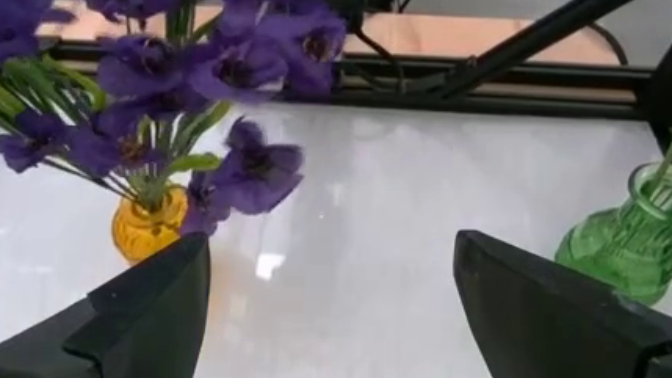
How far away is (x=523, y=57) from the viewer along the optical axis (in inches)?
20.11

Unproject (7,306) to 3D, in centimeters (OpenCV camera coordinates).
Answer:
(-28.1, 10.1, 40.7)

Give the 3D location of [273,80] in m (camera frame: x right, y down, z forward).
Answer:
(-0.020, -0.033, 0.155)

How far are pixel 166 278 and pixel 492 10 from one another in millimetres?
2440

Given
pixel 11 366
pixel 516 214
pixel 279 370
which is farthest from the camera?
pixel 516 214

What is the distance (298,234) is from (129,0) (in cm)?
31.7

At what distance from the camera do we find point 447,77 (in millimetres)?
548

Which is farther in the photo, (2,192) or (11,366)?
(2,192)

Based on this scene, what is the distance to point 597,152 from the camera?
0.538m

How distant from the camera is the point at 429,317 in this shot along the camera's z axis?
424mm

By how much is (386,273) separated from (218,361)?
15.7 cm

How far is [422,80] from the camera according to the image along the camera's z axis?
0.559 meters

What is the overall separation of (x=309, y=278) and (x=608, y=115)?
0.369 metres

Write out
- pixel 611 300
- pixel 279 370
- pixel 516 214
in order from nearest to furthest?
pixel 611 300 < pixel 279 370 < pixel 516 214

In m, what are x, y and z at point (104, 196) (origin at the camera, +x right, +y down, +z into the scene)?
(-0.229, 0.008, 0.479)

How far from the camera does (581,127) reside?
557 mm

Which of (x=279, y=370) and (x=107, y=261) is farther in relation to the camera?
(x=107, y=261)

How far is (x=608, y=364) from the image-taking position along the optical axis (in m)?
0.067

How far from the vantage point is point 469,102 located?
56.0cm

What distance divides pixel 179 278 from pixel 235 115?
0.484 metres

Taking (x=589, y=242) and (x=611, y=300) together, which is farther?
(x=589, y=242)

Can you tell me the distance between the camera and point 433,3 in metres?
2.291

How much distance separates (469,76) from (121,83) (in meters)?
0.446
